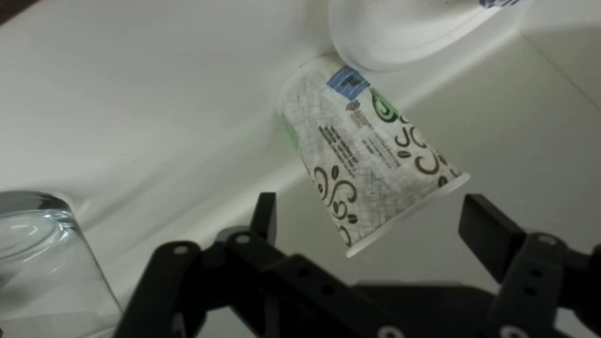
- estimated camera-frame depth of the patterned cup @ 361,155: 19.2 cm
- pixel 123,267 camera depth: 34.7 cm
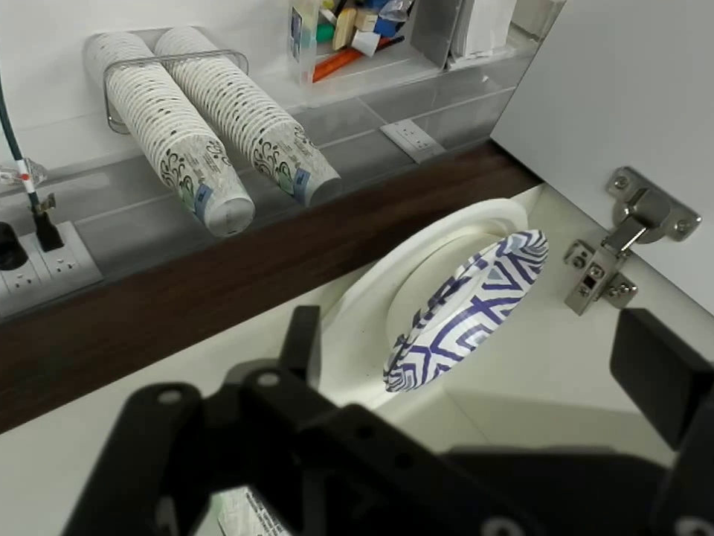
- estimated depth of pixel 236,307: 28.8 cm
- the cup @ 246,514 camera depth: 33.2 cm
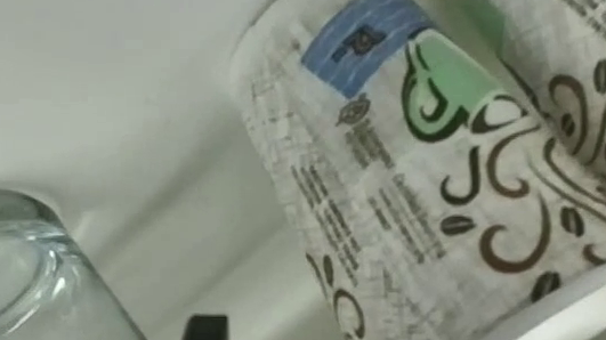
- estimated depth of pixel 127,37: 21.0 cm
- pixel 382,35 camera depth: 22.4 cm
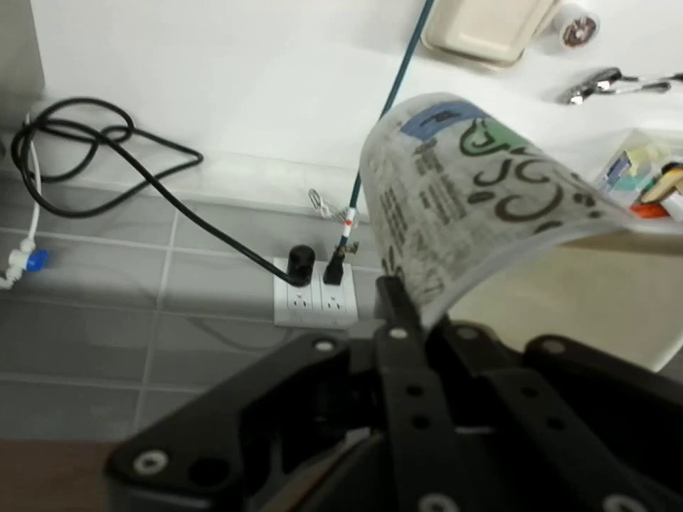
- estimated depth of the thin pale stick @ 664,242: 14.6 cm
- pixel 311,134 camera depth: 83.3 cm
